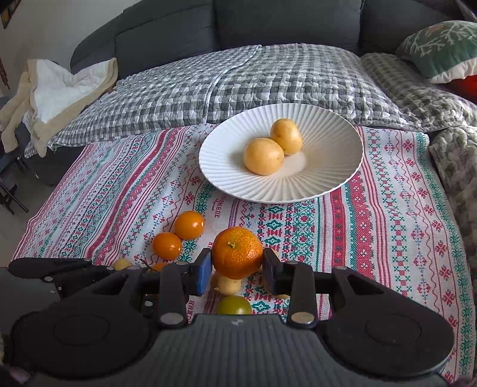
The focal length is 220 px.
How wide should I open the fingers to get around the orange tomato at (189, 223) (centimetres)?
3.4
